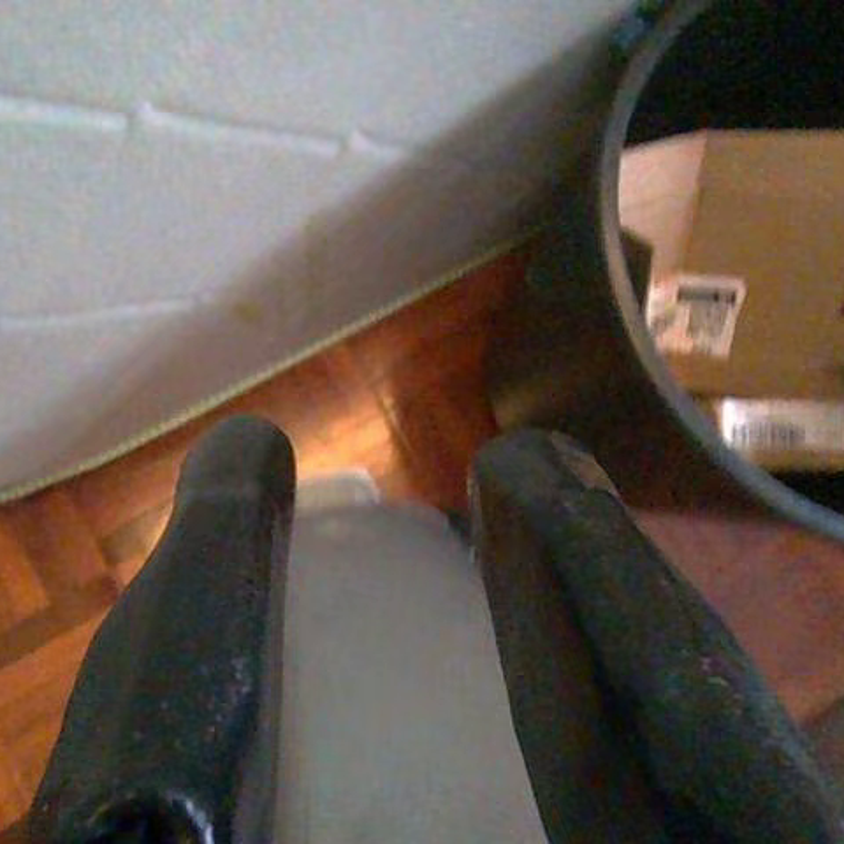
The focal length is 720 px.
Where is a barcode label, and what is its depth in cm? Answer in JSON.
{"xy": [691, 312], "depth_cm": 44.1}
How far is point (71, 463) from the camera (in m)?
0.50
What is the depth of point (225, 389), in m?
0.53
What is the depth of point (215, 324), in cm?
39.2
